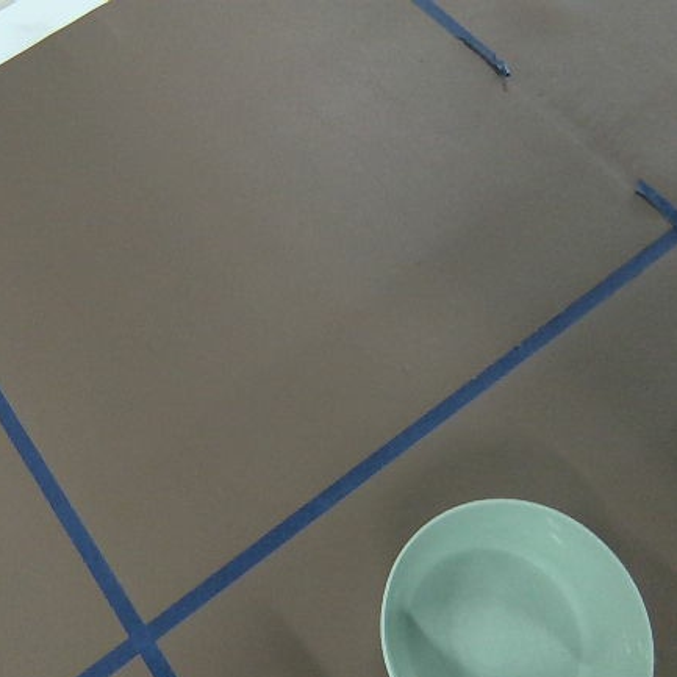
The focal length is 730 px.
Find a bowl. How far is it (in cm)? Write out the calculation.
Pixel: (518, 629)
Edges: (382, 624), (649, 624)
Span in pixels = 649 - 382 = 267 px
Real span ≈ 12.1 cm
Distance from the camera = focal length × real span / span in pixels = 730 × 12.1 / 267 = 33.1 cm
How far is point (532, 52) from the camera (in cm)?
50.0
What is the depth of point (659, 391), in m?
0.407
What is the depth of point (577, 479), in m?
0.393
